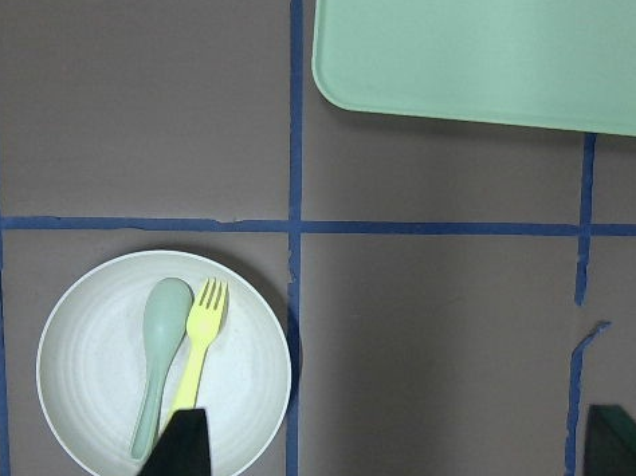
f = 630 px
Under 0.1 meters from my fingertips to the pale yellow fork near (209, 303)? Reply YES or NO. NO.
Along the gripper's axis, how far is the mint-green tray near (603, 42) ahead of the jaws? 37.2 centimeters along the approach axis.
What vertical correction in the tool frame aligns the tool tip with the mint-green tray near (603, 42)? Go 14.6 centimeters up.
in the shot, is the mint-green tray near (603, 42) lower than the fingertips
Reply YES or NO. NO.
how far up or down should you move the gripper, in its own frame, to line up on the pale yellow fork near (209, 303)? Move 5.4 centimeters down.
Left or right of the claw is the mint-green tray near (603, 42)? Right, as far as I can tell.
